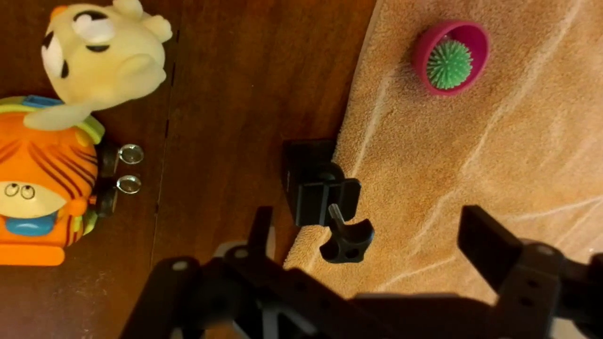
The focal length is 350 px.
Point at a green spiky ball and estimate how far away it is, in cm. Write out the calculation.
Location: (449, 64)
Edge pixels: (441, 42), (456, 86)
Span in pixels = sqrt((456 - 441)^2 + (86 - 42)^2) = 46 px
True span ≈ 3.7 cm
Distance = focal length * true span / span in pixels = 350 * 3.7 / 46 = 28.2 cm
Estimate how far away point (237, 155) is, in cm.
32.0
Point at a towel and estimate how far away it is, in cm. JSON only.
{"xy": [495, 147], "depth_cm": 39.0}
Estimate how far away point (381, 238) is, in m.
0.43
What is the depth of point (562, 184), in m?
0.47
